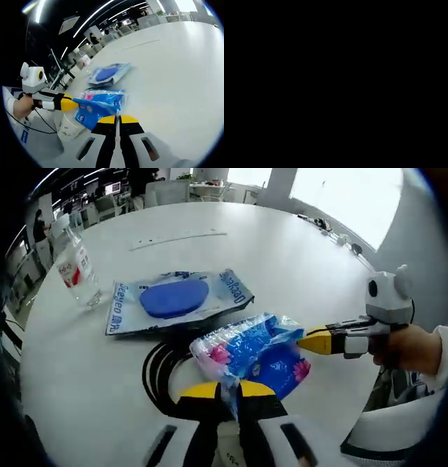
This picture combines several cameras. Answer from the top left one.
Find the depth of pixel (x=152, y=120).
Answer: The depth is 99 mm.
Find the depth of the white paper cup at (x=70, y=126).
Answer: The depth is 126 mm.
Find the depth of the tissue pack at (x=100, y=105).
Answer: The depth is 139 mm.
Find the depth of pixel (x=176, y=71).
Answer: The depth is 129 mm.
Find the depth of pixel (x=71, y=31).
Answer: The depth is 3186 mm.
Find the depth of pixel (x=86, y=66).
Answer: The depth is 374 mm.
